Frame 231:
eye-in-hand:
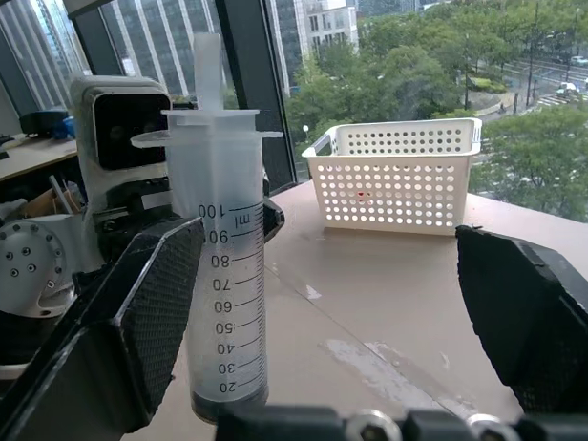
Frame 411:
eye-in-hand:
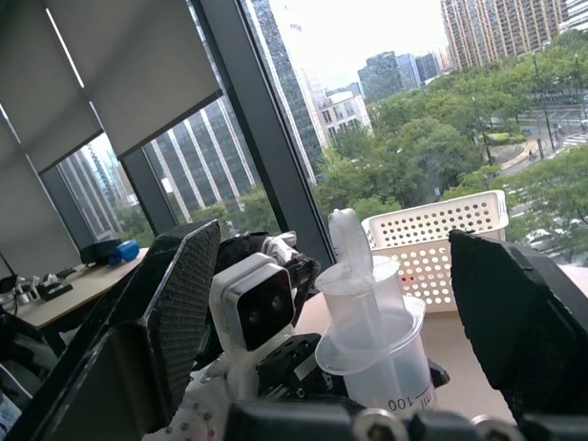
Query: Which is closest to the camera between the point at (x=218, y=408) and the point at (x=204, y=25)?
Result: Measured from the camera, the closer of the point at (x=218, y=408) and the point at (x=204, y=25) is the point at (x=218, y=408).
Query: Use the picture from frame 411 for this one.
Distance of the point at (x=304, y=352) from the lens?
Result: As far as I can tell, the point at (x=304, y=352) is 21.0 centimetres from the camera.
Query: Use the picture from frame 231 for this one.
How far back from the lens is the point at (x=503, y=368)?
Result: In camera coordinates, the point at (x=503, y=368) has a depth of 7.7 centimetres.
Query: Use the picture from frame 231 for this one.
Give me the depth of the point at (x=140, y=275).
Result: Along the camera's viewing axis, the point at (x=140, y=275) is 6.6 centimetres out.
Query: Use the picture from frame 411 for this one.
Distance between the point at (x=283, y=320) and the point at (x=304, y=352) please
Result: The distance of the point at (x=283, y=320) from the point at (x=304, y=352) is about 2.4 centimetres.
